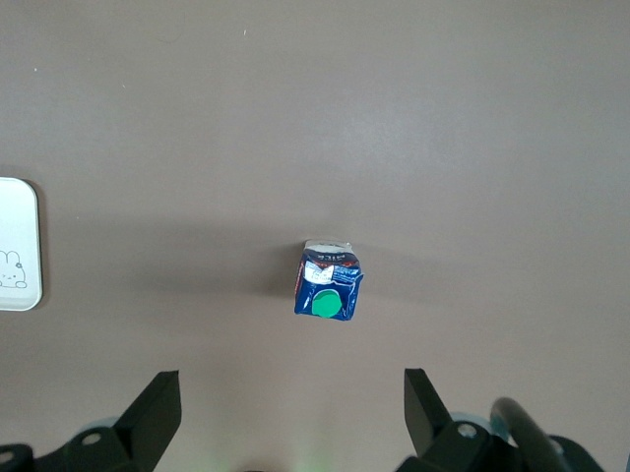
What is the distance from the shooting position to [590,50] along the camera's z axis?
57.7 centimetres

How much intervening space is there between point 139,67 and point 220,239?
0.292 meters

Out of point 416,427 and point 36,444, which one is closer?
point 416,427

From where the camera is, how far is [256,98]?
1.928ft

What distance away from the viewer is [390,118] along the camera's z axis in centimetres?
59.3

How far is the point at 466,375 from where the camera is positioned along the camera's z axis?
2.180ft

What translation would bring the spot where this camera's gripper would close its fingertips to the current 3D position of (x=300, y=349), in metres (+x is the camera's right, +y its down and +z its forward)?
(-0.018, 0.133, 0.492)

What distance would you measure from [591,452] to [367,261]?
0.551 meters

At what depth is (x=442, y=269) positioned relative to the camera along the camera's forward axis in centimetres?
63.3

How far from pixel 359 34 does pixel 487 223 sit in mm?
359

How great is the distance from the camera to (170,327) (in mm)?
648

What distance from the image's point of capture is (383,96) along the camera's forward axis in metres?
0.588

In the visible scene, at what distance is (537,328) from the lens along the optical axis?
0.651 metres

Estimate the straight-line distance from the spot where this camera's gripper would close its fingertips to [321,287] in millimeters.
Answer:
266

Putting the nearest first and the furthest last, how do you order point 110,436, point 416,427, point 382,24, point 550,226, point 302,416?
point 110,436 → point 416,427 → point 382,24 → point 550,226 → point 302,416

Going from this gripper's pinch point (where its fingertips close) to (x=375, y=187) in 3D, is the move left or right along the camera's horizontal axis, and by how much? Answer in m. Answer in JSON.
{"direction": "right", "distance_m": 0.104}

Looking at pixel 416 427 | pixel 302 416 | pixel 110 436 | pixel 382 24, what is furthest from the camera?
pixel 302 416

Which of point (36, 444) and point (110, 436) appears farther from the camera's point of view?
point (36, 444)

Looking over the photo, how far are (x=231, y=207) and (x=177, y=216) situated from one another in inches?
3.54

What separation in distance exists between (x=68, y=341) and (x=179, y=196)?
32.5 centimetres

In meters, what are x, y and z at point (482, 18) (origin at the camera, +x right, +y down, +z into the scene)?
(0.249, -0.331, 0.569)

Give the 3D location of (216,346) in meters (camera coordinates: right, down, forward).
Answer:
(-0.174, 0.188, 0.654)

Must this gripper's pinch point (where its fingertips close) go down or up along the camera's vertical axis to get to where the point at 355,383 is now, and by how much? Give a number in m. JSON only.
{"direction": "down", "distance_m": 0.197}

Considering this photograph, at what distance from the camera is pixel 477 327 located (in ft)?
2.133

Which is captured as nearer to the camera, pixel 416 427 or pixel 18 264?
pixel 416 427

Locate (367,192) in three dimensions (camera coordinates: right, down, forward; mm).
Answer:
(81, -73, 612)

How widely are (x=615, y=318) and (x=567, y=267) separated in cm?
12.9
